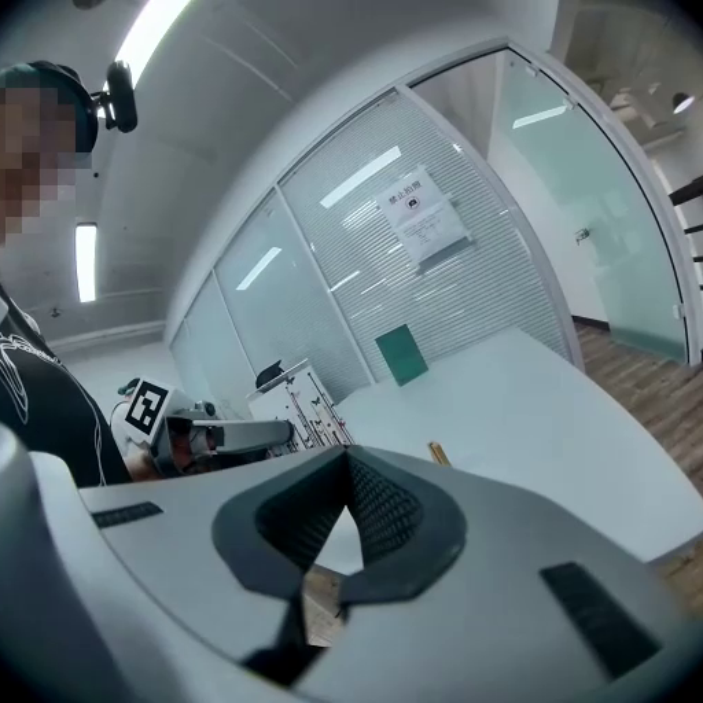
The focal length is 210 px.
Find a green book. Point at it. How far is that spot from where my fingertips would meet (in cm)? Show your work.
Where the fingertips would meet: at (339, 443), depth ≈ 10.7 cm
Green book: at (398, 348), depth ≈ 96.1 cm
Forward = object depth − fingertip depth = 96.1 − 10.7 = 85.4 cm
Right of the fingertips ≈ 22.8 cm
Down from the fingertips ≈ -4.5 cm
Distance = √(forward² + right² + down²) = √(85.4² + 22.8² + (-4.5)²) = 88.5 cm
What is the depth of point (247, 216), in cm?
150.1
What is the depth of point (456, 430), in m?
0.418
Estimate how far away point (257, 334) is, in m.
1.738
